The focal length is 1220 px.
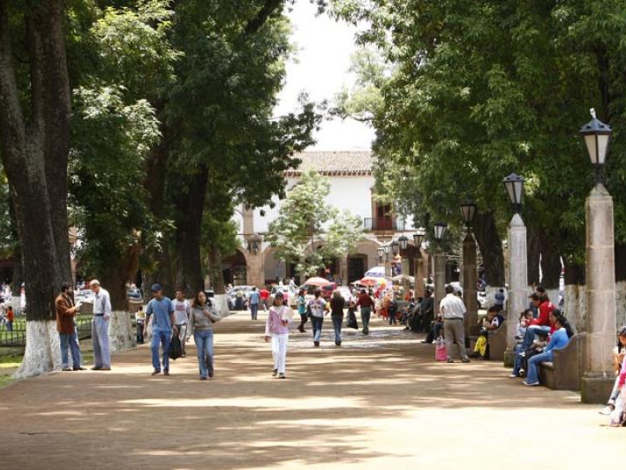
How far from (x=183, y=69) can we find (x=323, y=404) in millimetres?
19245

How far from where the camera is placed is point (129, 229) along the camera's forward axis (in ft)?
101

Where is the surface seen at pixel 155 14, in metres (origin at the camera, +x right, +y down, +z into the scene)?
(-3.59, -5.04, 27.95)

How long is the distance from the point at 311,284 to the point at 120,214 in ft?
122

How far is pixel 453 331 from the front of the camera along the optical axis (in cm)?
2472

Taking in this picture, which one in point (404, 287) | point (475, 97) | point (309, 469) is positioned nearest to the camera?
point (309, 469)

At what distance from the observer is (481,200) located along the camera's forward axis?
84.0ft

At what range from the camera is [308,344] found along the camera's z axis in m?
33.5

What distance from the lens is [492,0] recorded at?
85.3ft

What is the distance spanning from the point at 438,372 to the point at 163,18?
15.0 metres

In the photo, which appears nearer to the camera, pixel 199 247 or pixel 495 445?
pixel 495 445

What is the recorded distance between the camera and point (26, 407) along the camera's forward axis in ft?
50.9

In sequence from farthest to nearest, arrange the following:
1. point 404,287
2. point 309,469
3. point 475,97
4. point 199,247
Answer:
1. point 404,287
2. point 199,247
3. point 475,97
4. point 309,469

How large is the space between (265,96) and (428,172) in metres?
10.2

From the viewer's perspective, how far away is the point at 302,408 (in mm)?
15382

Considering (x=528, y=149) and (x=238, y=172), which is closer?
(x=528, y=149)

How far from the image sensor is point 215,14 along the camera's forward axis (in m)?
34.9

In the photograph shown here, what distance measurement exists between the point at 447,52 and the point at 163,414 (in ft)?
43.8

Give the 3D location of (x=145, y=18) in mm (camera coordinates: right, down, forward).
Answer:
(-3839, -4941, 27982)

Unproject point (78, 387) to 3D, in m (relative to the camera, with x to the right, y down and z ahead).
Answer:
(-3.60, 2.33, 18.72)

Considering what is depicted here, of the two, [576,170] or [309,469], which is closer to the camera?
[309,469]

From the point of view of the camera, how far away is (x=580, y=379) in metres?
17.1

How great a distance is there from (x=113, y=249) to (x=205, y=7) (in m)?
8.13
